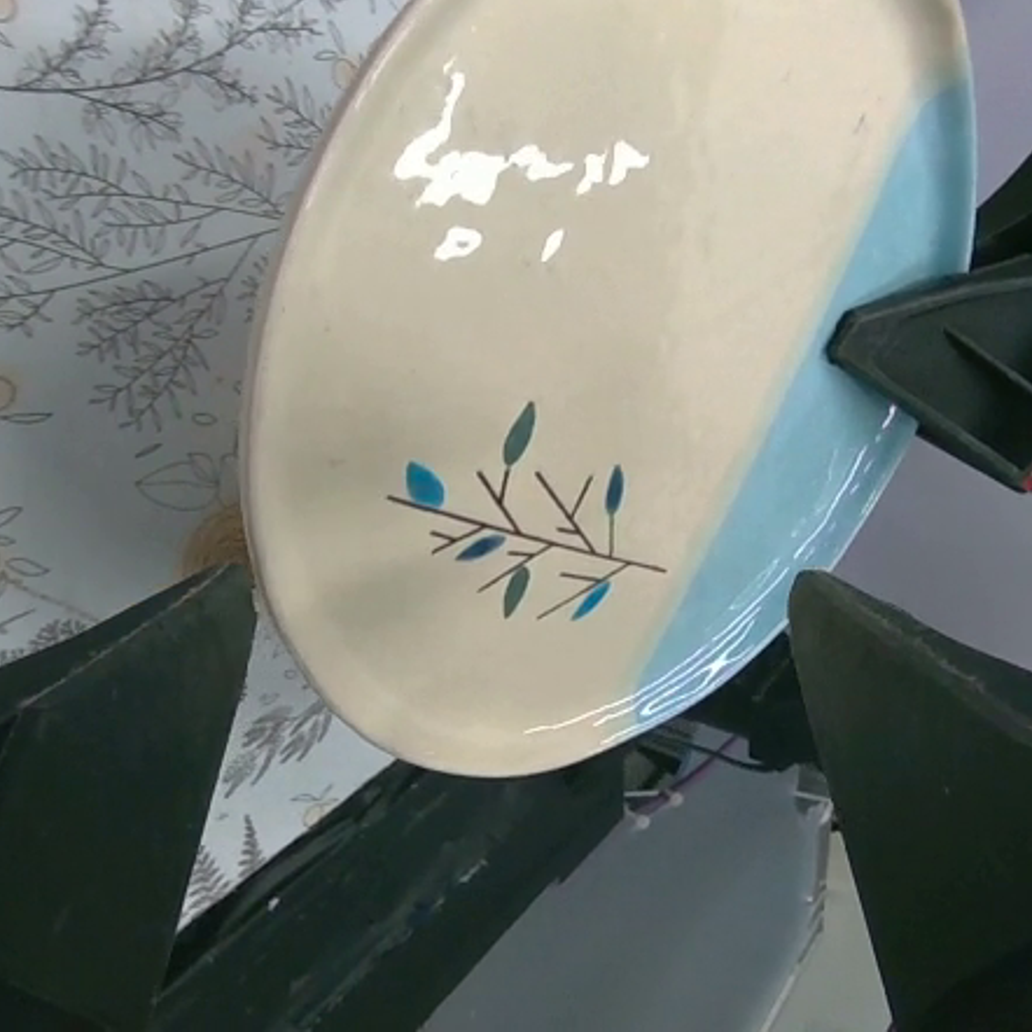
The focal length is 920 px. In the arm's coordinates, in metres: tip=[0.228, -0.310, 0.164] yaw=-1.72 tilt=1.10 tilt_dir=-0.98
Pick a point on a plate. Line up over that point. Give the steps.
Plate: at (559, 442)
Going straight down, the gripper lands at: (371, 554)
Gap right in the image ≈ 0.044 m
Gap up in the image ≈ 0.016 m
Image right, in the arm's axes = (cos(yaw), sin(yaw)) = (cos(-1.72), sin(-1.72)) = (-0.149, -0.989)
Image up, in the arm's axes = (-sin(yaw), cos(yaw)) = (0.989, -0.149)
Move = gap right × image right + gap up × image up = 0.044 × (-0.149, -0.989) + 0.016 × (0.989, -0.149) = (0.009, -0.046) m
Target = tip + move = (0.228, -0.310) + (0.009, -0.046) = (0.237, -0.356) m
Length of the move = √(0.009² + (-0.046)²) = 0.047 m
Already lined up (within 0.02 m)? 0.047 ≥ 0.02, so no
